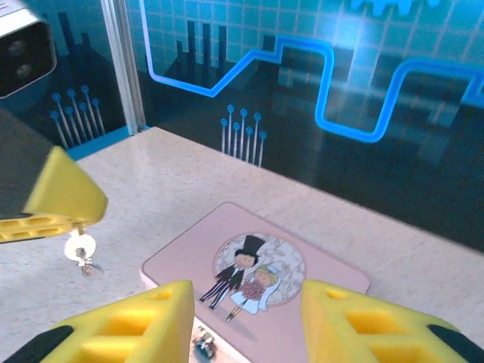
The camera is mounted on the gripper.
How distant is the box at (x=325, y=268) from the gripper fingertips? I need it in cm. No need to be exact.
Answer:
~31 cm
